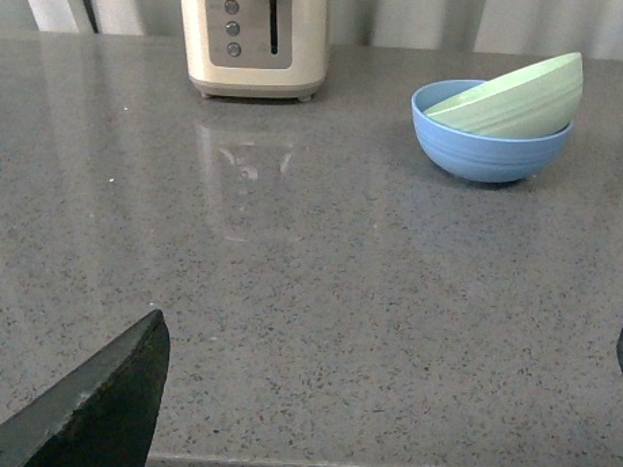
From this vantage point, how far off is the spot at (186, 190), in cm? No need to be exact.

About 44 cm

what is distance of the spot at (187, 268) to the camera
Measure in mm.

About 353 mm

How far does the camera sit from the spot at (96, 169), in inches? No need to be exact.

About 18 in

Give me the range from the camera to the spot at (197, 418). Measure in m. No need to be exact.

About 0.26 m

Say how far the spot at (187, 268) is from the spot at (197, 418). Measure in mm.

About 117 mm

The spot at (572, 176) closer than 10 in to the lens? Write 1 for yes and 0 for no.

0

